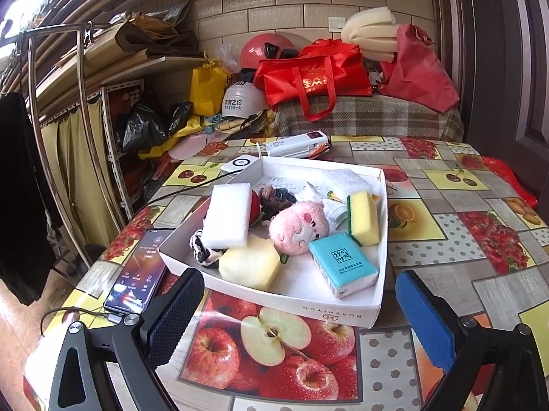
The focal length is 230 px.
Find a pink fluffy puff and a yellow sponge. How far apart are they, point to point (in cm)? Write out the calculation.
Pink fluffy puff: pixel (299, 225), depth ≈ 26.1 cm
Yellow sponge: pixel (364, 230), depth ≈ 26.5 cm
Difference across the image ≈ 7.6 cm
Depth difference = 26.5 - 26.1 = 0.4 cm
Total distance = √(difference across the image² + depth difference²) = √(7.6² + 0.4²) = 7.6 cm
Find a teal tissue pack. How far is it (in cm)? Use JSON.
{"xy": [347, 271], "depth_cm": 22.5}
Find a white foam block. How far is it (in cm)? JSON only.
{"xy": [227, 218], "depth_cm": 25.9}
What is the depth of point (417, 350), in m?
0.169
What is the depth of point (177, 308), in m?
0.078
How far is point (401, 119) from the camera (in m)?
0.746
